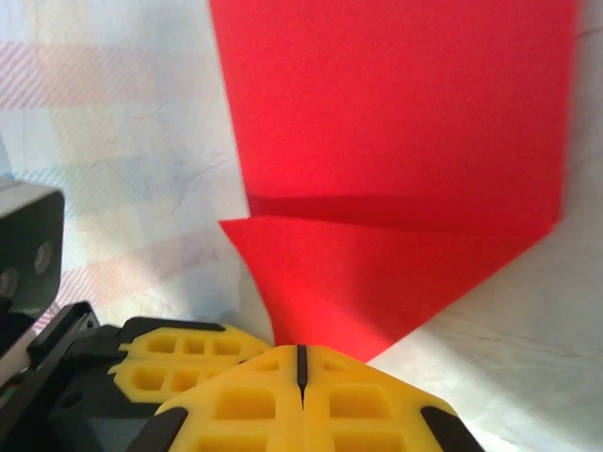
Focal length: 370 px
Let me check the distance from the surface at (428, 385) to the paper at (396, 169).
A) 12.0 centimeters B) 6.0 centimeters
B
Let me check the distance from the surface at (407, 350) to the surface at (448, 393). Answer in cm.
1.4 centimeters.
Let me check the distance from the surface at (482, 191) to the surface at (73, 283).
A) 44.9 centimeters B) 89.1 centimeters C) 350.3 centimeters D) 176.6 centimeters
A
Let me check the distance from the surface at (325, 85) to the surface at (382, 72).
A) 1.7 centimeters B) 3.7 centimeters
A
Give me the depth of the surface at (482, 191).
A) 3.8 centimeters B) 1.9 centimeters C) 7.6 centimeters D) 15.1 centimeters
C
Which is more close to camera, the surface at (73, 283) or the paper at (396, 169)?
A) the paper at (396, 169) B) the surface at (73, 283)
A
